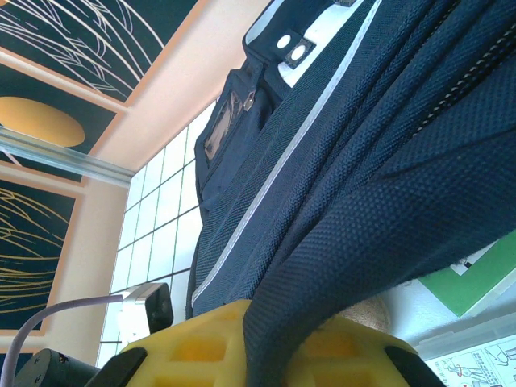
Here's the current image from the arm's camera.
1. Taking the green book located at x=476, y=285 as zero, is the gripper's sideways error toward the camera's left or right?
left
2. Which direction, left or right, would a camera pan that heads away from the white printed packet located at x=476, y=355?
left
